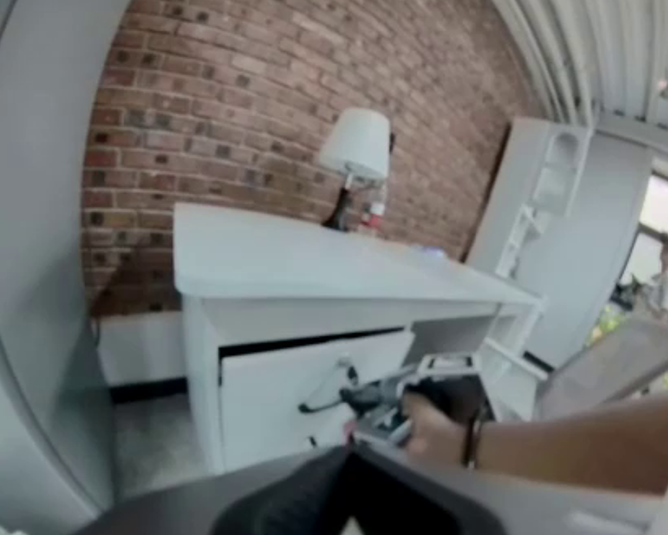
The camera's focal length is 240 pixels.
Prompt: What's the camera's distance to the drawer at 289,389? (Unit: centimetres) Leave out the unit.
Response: 28.2

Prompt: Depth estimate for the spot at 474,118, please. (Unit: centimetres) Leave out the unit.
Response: 130.9

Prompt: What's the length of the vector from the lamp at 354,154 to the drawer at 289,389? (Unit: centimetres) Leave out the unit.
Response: 59.6

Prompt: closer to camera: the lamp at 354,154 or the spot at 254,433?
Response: spot at 254,433

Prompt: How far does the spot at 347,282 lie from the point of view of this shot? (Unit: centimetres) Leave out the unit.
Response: 23.1

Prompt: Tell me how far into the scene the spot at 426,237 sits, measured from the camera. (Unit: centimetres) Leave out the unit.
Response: 142.2

